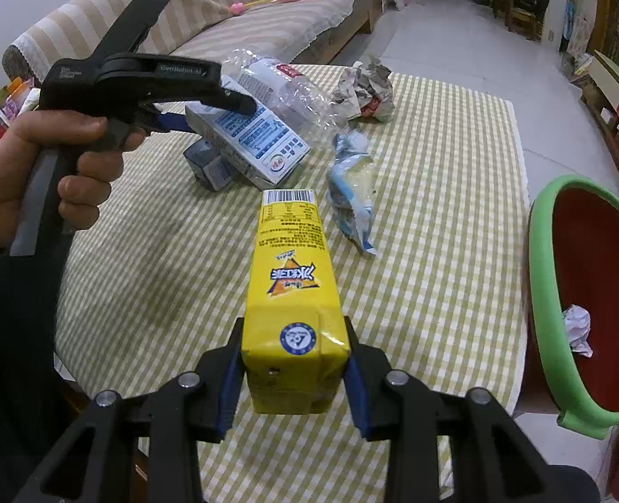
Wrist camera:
what is distance of the point at (x=389, y=250) to the camera Answer: Roughly 22 centimeters.
Of the point at (x=133, y=68) and the point at (x=125, y=307), which has the smaller depth? Answer: The point at (x=133, y=68).
closer to camera: the point at (x=94, y=393) or the point at (x=271, y=393)? Answer: The point at (x=271, y=393).
